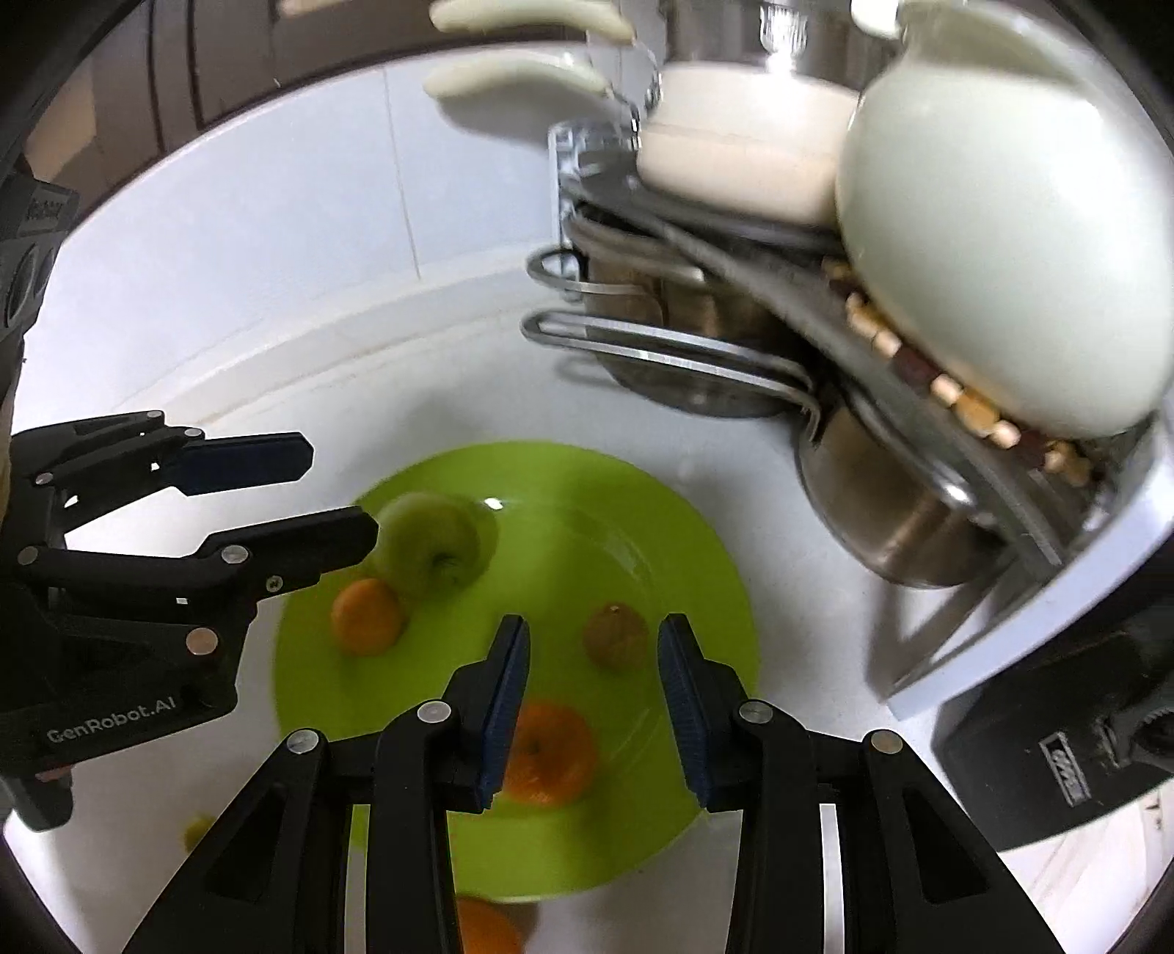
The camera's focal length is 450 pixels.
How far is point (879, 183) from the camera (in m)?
0.091
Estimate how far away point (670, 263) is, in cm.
20.6
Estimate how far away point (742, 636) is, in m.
0.179
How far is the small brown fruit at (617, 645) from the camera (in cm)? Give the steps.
Actual size ≈ 3.0 cm
Edges: (608, 603), (624, 673)
Size in pixels = sqrt((624 - 608)^2 + (673 - 603)^2) = 72 px
Depth = focal length * actual size / size in pixels = 450 * 3.0 / 72 = 18.8 cm
